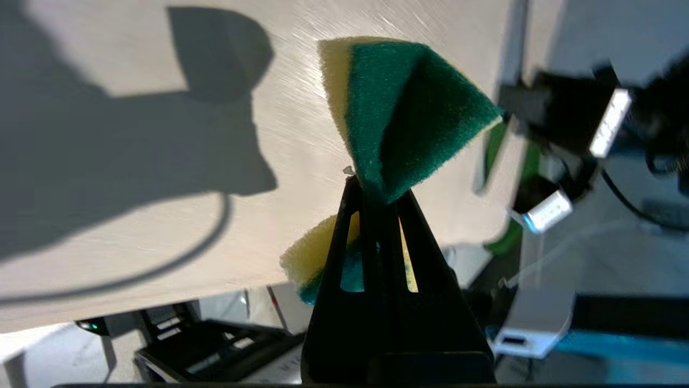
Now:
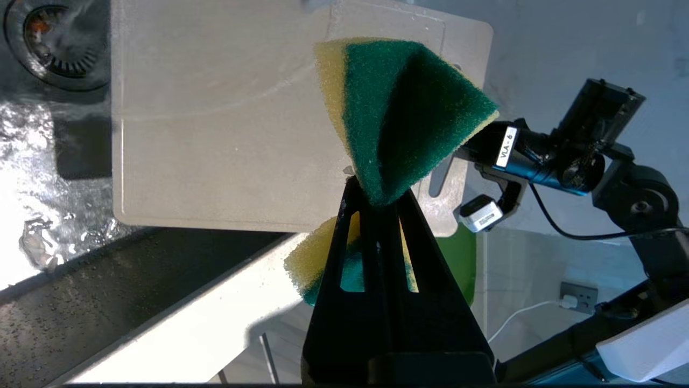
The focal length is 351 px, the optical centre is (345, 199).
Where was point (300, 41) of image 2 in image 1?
out of view
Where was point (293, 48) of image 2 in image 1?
out of view
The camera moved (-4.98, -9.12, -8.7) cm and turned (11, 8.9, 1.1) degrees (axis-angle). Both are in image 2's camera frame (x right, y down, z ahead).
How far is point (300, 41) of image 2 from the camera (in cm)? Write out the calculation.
Match in image 1: out of view, so can't triangulate
Depth ≈ 34.5 cm
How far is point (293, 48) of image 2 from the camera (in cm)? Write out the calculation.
Match in image 1: out of view, so can't triangulate
Depth ≈ 34.5 cm
